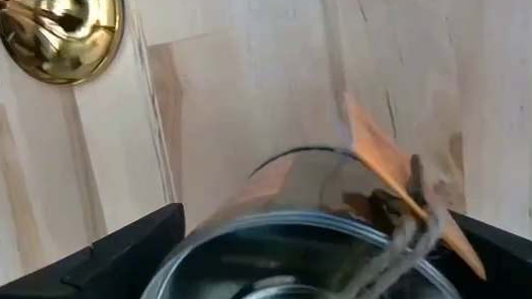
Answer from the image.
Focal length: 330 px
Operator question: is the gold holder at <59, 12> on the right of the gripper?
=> no
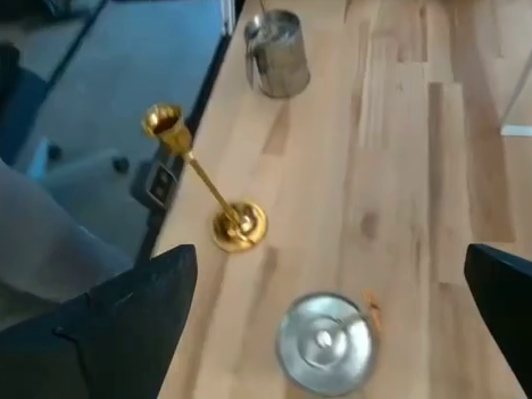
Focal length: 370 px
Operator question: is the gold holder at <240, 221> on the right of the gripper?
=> no
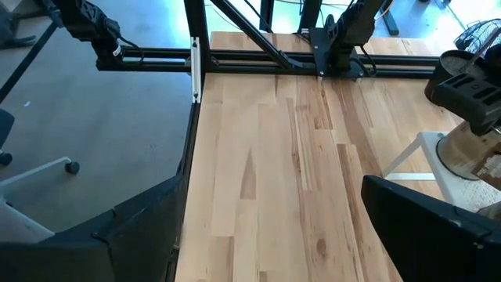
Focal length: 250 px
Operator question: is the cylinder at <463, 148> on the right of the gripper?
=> yes
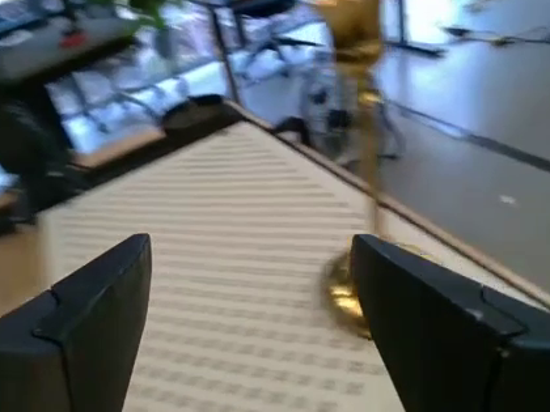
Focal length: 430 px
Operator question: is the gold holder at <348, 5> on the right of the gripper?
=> yes
